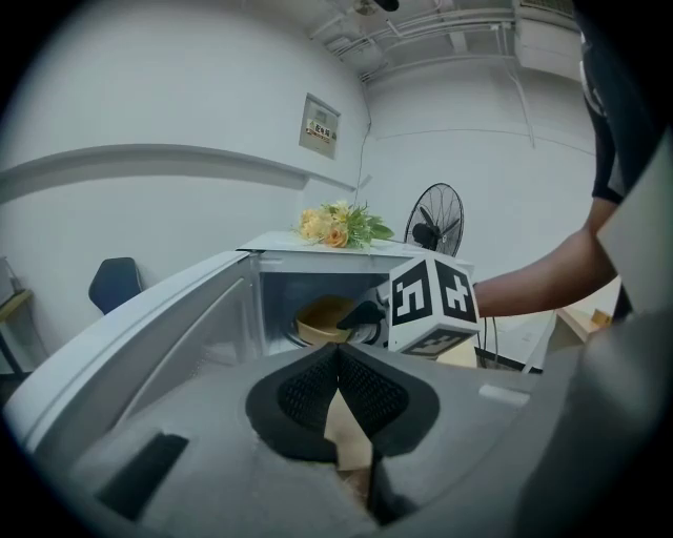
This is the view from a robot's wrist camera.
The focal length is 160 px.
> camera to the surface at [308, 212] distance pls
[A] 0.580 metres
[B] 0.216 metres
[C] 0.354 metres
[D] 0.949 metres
C
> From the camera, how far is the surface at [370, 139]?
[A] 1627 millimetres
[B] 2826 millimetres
A
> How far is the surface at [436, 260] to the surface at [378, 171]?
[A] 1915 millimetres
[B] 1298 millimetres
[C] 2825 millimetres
A
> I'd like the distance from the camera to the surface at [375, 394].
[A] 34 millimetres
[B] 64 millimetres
B
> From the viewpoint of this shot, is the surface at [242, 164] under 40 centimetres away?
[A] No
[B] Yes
A
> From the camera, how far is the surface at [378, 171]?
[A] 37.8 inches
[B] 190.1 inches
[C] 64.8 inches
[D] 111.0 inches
C
